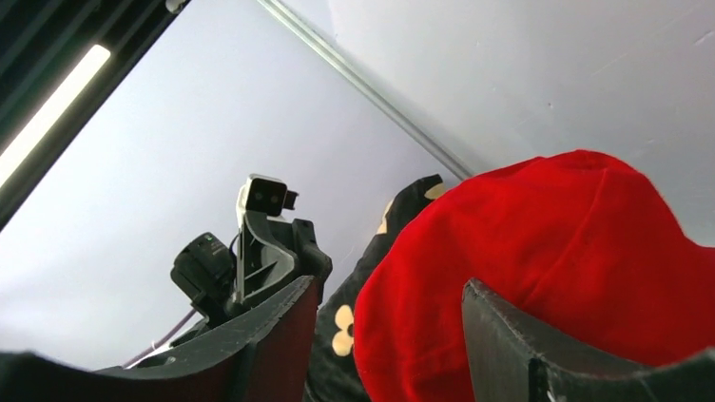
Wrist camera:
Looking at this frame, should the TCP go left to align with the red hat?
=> No.
